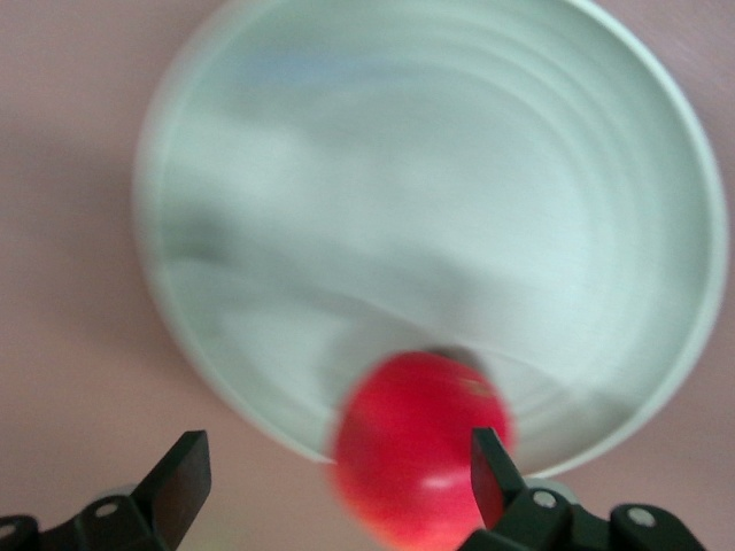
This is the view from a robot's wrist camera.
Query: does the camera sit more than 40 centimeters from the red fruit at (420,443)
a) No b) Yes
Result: a
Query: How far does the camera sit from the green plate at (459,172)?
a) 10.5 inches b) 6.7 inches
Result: b
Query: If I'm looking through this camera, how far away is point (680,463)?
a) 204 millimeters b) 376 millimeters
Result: a
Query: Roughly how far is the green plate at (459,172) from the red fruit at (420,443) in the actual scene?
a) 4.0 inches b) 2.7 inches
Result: a
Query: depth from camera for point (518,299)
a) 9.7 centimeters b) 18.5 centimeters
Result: b
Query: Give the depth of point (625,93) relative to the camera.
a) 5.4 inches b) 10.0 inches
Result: a
